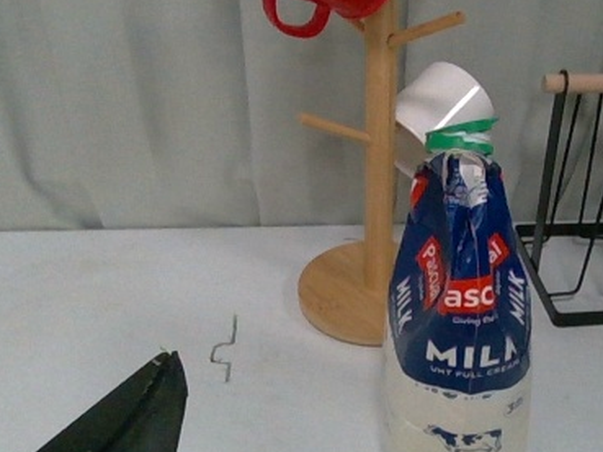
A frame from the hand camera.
What's the z-distance of the surface at (x=590, y=31) from the camera? Tell me briefly. Its depth is about 49.3 centimeters.
Estimate depth: the surface at (x=178, y=297). Tell me briefly. Maybe 54.4 centimeters.
How far is the surface at (x=151, y=289) from where the picture was taken? Tell me briefly. The camera is 55.7 centimeters from the surface at (x=151, y=289).
Depth of the surface at (x=513, y=420) from the viewer? Tell me briefly. 30.1 centimeters or so.
What is the direct line distance between the surface at (x=178, y=297) and the surface at (x=133, y=128)? Tell me briefly. The distance is about 14.4 centimeters.
